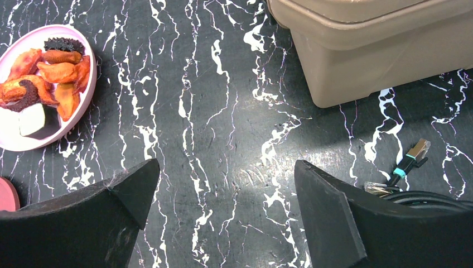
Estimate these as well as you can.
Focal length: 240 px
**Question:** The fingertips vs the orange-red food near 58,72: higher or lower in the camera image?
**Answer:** In the camera image, the fingertips appear lower than the orange-red food near 58,72.

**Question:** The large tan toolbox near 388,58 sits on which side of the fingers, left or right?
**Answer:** From what I can see, right.

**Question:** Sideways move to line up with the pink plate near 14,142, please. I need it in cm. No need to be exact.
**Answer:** It comes to 31 cm to the left.

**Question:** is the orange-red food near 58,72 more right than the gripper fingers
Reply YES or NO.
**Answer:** NO

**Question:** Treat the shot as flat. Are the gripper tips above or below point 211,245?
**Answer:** In the shot, the gripper tips are above point 211,245.

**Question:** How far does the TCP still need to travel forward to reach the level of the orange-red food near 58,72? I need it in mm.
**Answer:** 210 mm or so.

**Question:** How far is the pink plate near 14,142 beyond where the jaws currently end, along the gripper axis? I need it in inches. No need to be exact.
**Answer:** 5 in ahead.

